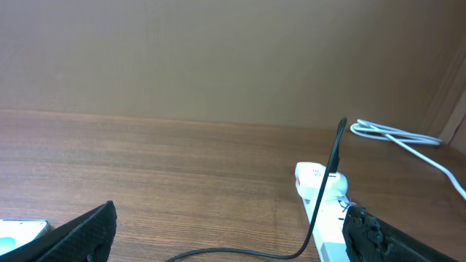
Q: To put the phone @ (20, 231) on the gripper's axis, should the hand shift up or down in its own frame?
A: down
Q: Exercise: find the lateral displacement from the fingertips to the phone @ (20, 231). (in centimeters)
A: left 25.8 cm
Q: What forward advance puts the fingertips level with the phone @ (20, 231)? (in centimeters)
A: 13.5 cm
